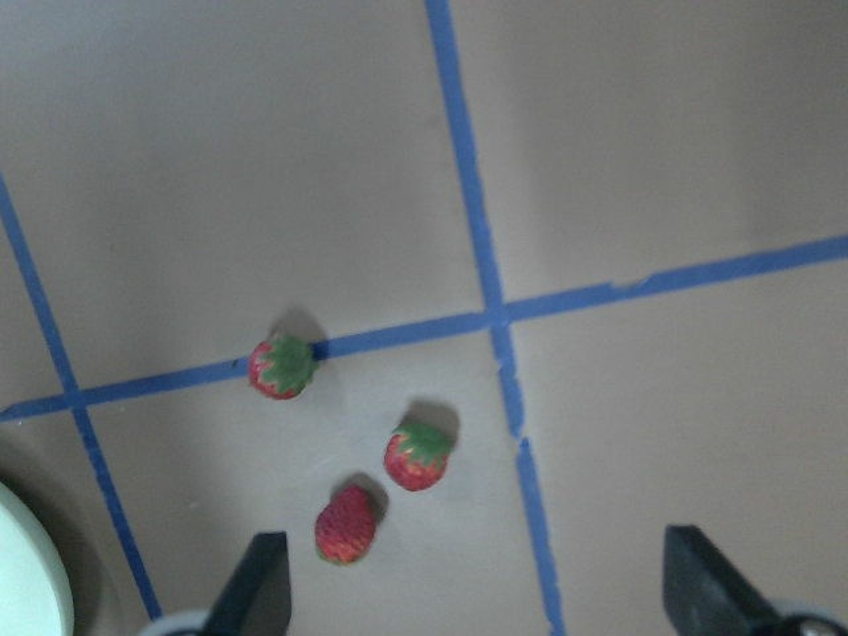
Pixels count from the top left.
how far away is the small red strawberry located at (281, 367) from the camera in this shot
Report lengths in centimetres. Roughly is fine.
Looks like 29 centimetres.
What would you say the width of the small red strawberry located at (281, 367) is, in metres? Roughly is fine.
It measures about 0.03 metres.
